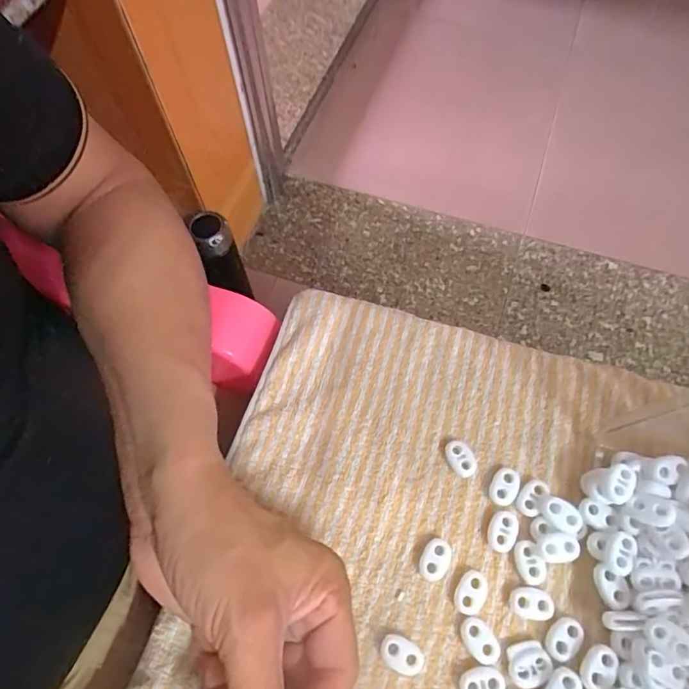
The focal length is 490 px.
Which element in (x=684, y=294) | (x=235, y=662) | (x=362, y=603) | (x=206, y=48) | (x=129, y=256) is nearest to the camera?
(x=235, y=662)

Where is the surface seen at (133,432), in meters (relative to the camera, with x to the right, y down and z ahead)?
(-0.108, 0.045, 0.252)

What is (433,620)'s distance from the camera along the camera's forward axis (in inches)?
10.50

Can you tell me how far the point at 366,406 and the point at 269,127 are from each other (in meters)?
0.72

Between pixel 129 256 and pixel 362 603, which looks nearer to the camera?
pixel 362 603

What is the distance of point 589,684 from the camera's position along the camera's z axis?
0.795ft

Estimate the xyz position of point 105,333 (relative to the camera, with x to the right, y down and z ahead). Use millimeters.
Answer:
(-136, -6, 281)

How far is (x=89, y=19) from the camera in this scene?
20.68 inches

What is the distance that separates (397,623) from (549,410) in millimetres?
156

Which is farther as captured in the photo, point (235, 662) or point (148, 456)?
point (148, 456)

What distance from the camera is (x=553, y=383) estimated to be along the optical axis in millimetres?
322

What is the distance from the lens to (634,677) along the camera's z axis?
24.0 cm

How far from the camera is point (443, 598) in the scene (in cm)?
27.0

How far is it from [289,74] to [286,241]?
0.43 meters

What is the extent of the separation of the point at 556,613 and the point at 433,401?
13.3cm

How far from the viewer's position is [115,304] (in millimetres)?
286

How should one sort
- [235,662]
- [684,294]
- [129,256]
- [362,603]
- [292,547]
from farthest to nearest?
[684,294] → [129,256] → [362,603] → [292,547] → [235,662]

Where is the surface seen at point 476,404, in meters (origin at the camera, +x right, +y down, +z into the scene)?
(0.085, 0.039, 0.319)

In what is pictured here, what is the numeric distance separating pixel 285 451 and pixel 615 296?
847 millimetres

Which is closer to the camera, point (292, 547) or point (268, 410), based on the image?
point (292, 547)

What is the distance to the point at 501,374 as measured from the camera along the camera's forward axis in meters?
0.33

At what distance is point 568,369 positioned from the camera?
32.6 cm

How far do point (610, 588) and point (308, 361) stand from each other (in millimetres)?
213
